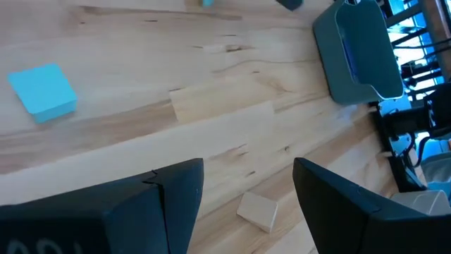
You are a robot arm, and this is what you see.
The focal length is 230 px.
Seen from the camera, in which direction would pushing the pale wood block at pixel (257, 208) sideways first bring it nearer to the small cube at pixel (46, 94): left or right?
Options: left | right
left
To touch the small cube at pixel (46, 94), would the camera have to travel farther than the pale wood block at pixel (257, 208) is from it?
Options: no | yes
no
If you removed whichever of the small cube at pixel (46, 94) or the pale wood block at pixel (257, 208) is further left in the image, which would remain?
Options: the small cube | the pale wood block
the pale wood block
